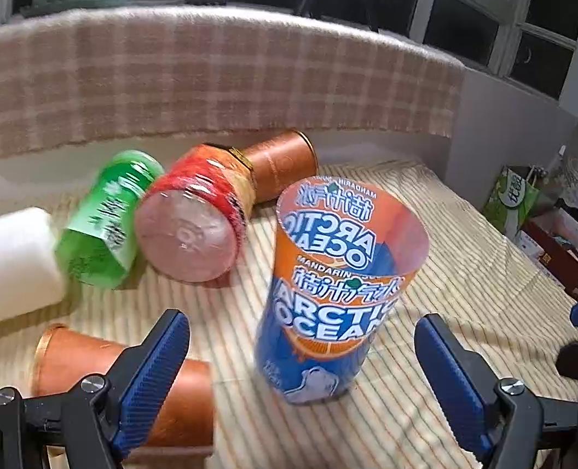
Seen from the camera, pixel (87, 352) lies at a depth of 130 mm.
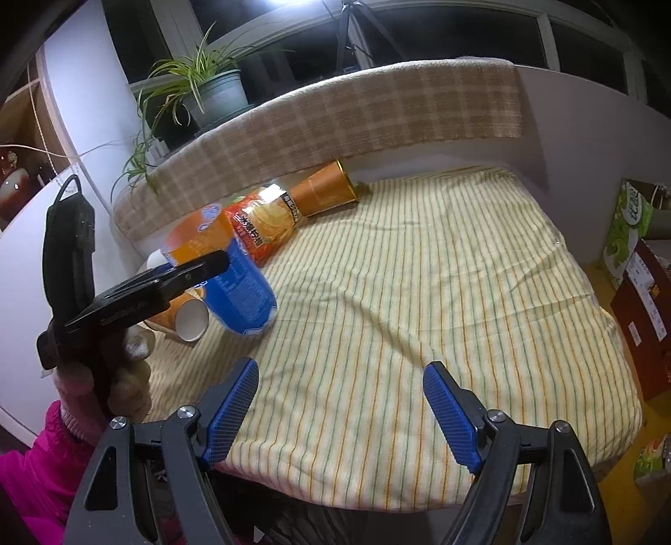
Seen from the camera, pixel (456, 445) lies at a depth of 72 mm.
